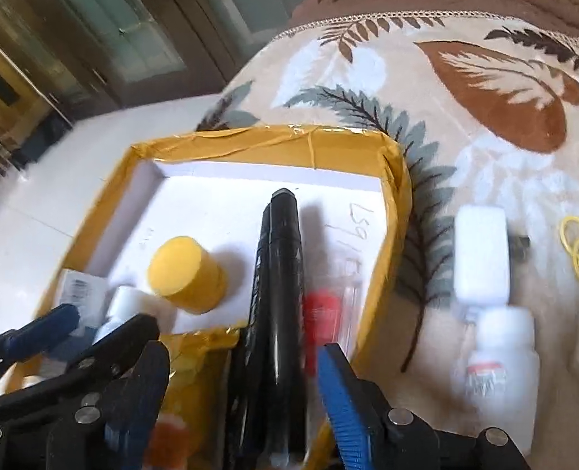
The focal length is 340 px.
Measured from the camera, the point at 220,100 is 370 millimeters away.
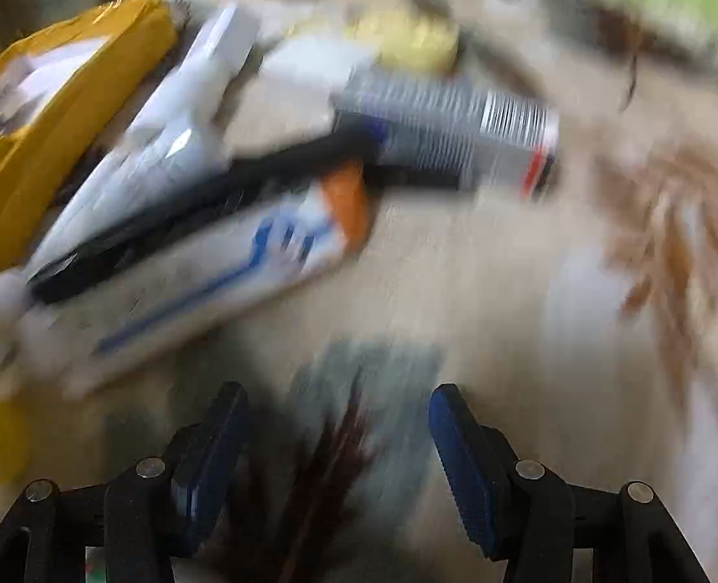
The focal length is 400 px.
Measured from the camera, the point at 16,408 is 119 millimeters away.
